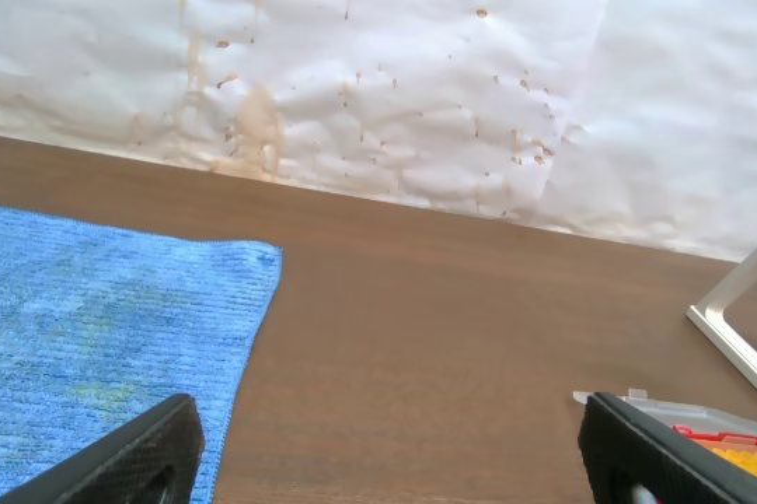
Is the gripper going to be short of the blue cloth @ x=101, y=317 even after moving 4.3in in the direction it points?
Yep
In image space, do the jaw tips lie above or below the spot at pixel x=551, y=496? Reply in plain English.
The jaw tips appear above the spot at pixel x=551, y=496 in the frame.
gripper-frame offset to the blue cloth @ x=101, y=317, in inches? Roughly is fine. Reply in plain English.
In gripper coordinates, the offset from the fingertips to the blue cloth @ x=101, y=317 is 9in left, 5in down and 8in forward.
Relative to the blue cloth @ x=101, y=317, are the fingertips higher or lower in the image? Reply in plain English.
In the image, the fingertips appear lower than the blue cloth @ x=101, y=317.
